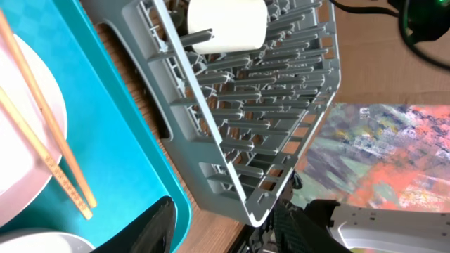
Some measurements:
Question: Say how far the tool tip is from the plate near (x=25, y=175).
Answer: 20.0 cm

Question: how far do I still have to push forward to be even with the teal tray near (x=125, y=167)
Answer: 15.5 cm

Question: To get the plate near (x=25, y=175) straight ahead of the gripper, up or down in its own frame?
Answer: down

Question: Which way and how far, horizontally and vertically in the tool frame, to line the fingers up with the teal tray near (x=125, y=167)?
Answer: 12.1 cm to the left; 9.3 cm down

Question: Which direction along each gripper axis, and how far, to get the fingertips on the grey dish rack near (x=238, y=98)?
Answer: 1.9 cm to the right; 4.4 cm down; 26.7 cm forward

